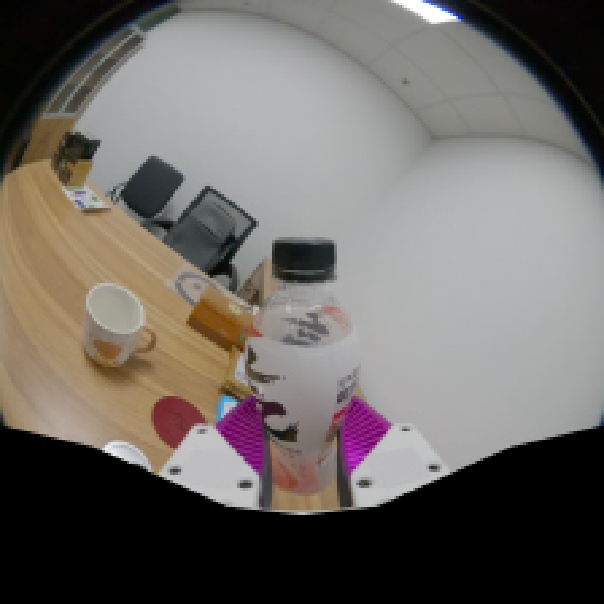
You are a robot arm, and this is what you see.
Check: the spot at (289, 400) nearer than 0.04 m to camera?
no
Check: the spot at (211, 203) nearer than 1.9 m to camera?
yes
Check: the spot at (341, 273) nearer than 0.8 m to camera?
no
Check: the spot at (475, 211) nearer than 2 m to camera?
yes
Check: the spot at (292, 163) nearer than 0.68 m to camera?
no
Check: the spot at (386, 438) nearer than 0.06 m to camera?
no
